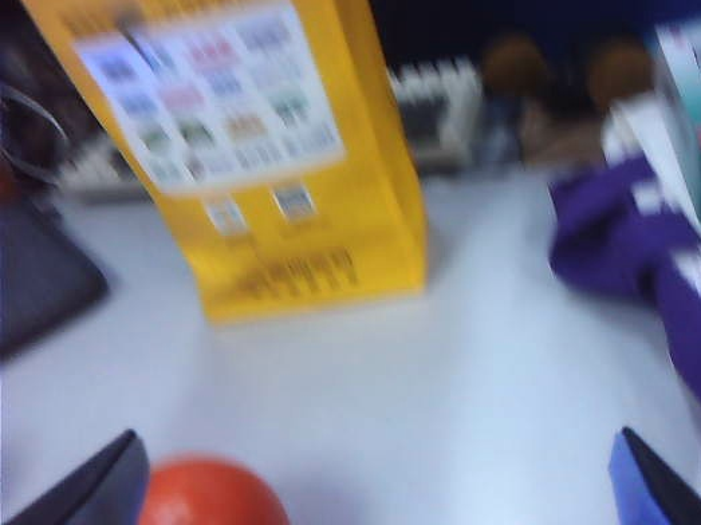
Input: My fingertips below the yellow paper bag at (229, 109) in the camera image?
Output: Yes.
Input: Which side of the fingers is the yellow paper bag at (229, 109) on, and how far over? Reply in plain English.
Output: To line the gripper up with the yellow paper bag at (229, 109), it needs to move 102 mm to the left.
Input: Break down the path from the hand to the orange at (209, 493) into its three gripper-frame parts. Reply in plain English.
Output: From the current fingertip position, the orange at (209, 493) is reached by moving 72 mm to the left, 118 mm down and 66 mm forward.
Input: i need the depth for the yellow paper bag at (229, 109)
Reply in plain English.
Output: The distance from the camera to the yellow paper bag at (229, 109) is 315 mm.
